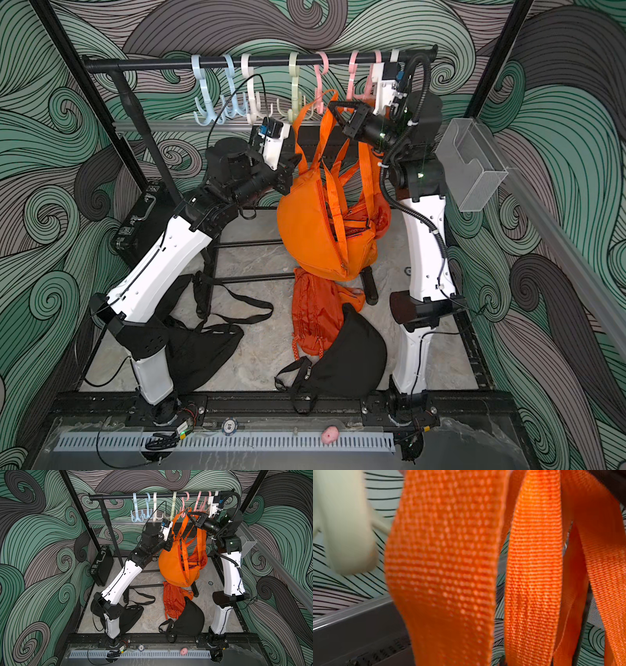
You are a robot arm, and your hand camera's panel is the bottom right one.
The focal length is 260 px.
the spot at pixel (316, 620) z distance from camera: 15.1 inches
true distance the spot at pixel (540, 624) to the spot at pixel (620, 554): 3.9 inches
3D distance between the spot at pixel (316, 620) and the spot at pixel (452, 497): 15.7 inches
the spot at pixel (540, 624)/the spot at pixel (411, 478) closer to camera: the spot at pixel (411, 478)
